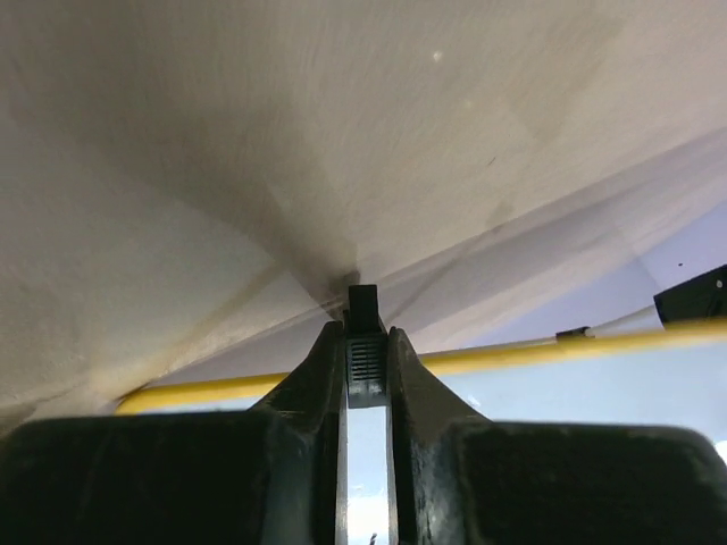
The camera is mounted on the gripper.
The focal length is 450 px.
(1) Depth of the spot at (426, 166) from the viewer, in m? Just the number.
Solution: 0.102
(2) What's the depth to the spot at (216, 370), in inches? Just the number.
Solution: 6.3
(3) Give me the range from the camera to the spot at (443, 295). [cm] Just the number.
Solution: 22.2
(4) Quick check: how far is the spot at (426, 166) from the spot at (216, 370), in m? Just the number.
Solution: 0.108
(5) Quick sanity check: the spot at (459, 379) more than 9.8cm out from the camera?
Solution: yes
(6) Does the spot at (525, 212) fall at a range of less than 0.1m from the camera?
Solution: no
